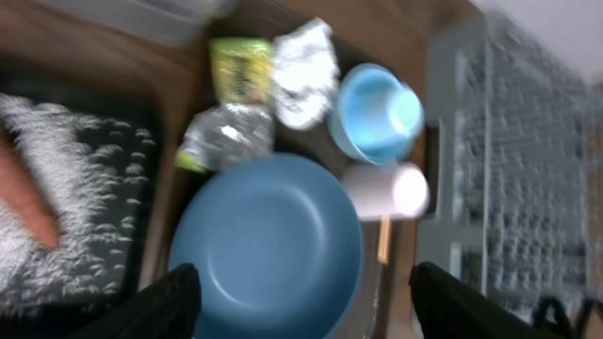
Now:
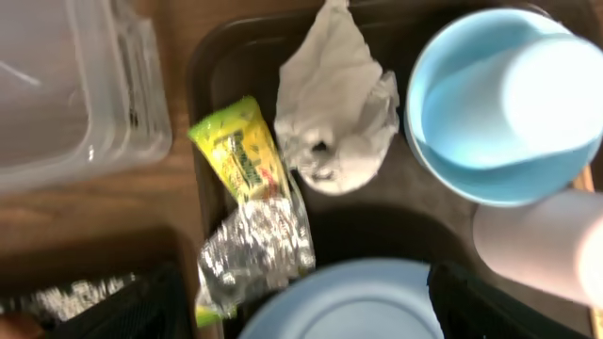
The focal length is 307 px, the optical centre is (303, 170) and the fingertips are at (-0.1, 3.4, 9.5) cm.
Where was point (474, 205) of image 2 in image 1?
[347, 167]
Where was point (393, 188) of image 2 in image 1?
[311, 141]
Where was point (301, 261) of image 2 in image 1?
[264, 152]
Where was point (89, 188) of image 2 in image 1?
[98, 35]
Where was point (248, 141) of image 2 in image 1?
[251, 68]
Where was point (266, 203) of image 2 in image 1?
[253, 109]
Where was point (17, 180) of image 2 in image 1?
out of view
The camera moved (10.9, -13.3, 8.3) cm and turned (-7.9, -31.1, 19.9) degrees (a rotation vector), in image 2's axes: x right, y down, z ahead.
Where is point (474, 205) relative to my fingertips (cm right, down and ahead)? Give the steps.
Same point in image 1: (347, 167)
Lens distortion: small
Without the rotation = (347, 167) rotated by (7.9, 31.1, -19.9) degrees = (538, 63)
Disparity in y = 63 - 205 = -142 px
Pixels from centre = 63 - 170 = -107 px
Depth = (focal length · move down - pixels from centre · move ahead) / disparity = (307 · (-13.3) - (-107) · 8.3) / (-142) = (-4083.1 - (-888.1)) / (-142) = -3195 / (-142) = 22.5 cm
Right of the camera = (x - centre x) · depth / focal length = (474 - 303) · 22.5 / 307 = 12.5 cm
Down from the camera = (y - centre y) · depth / focal length = (205 - 170) · 22.5 / 307 = 2.6 cm
Offset = (right, down, depth) - fingertips = (12.5, 2.6, 22.5) - (-0.1, 3.4, 9.5) = (12.6, -0.8, 13.0) cm
If I closed now, would that point be between the fingertips? no
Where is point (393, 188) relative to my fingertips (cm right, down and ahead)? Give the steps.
Same point in image 1: (311, 141)
Lens distortion: small
Without the rotation = (311, 141) rotated by (7.9, 31.1, -19.9) degrees = (476, 54)
Disparity in y = 54 - 188 = -134 px
Pixels from centre = 54 - 170 = -116 px
Depth = (focal length · move down - pixels from centre · move ahead) / disparity = (307 · (-13.3) - (-116) · 8.3) / (-134) = (-4083.1 - (-962.8)) / (-134) = -3120.3 / (-134) = 23.3 cm
Right of the camera = (x - centre x) · depth / focal length = (393 - 303) · 23.3 / 307 = 6.8 cm
Down from the camera = (y - centre y) · depth / focal length = (188 - 170) · 23.3 / 307 = 1.4 cm
Offset = (right, down, depth) - fingertips = (6.8, 1.4, 23.3) - (-0.1, 3.4, 9.5) = (6.9, -2.0, 13.8) cm
If I closed now, would that point be between the fingertips? no
